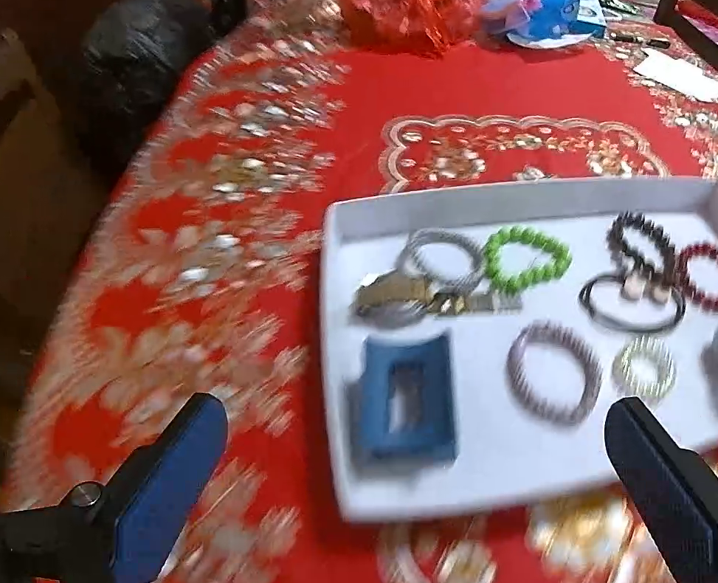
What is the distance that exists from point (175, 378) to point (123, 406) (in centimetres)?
4.3

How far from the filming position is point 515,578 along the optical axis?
0.601 ft

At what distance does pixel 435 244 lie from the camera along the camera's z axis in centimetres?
32.3

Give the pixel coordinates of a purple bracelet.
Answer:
(553,383)

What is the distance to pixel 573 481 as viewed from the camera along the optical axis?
181mm

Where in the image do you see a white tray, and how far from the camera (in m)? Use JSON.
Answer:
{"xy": [363, 224], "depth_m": 0.326}

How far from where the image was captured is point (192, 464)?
9.9 centimetres

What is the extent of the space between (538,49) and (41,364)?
690 millimetres

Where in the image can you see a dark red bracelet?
(708, 276)

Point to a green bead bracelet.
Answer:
(527, 255)

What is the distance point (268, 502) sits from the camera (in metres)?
0.224

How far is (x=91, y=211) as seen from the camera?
0.759 m

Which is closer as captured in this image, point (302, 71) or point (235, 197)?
point (235, 197)

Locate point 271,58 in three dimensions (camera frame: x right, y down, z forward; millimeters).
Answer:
(-131, -326, 578)

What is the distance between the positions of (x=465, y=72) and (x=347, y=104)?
160 mm

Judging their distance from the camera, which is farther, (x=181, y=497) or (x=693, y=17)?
(x=693, y=17)

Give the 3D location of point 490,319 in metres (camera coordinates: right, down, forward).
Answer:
(0.082, 0.018, 0.277)

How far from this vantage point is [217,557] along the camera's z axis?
0.674 ft

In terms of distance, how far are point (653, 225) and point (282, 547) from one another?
1.141 feet

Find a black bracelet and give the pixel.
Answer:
[638, 239]

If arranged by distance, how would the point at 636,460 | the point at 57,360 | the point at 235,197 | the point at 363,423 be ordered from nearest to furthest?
the point at 636,460 → the point at 363,423 → the point at 57,360 → the point at 235,197

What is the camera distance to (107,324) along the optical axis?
311 mm
